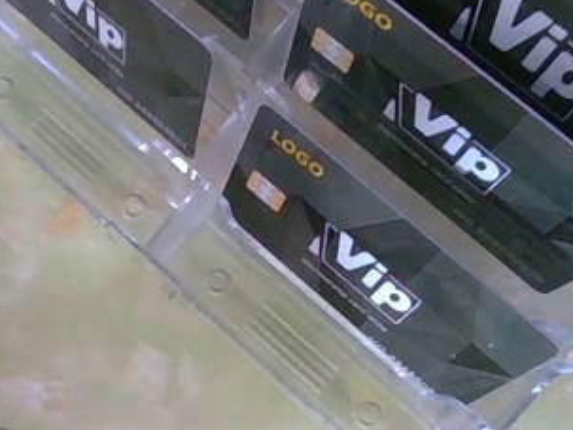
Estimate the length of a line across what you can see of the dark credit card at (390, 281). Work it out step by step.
True size: about 8.4 cm
Edges: (241, 157), (508, 380)
Size in pixels = sqrt((508 - 241)^2 + (380 - 157)^2) = 348 px
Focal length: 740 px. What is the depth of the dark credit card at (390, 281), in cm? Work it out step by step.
Depth = focal length * true size / size in pixels = 740 * 8.4 / 348 = 17.9 cm
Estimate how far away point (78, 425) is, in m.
0.232
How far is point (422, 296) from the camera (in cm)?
17.4
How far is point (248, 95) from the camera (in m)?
0.180
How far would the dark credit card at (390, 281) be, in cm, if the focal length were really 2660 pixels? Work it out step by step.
Depth = focal length * true size / size in pixels = 2660 * 8.4 / 348 = 64.2 cm
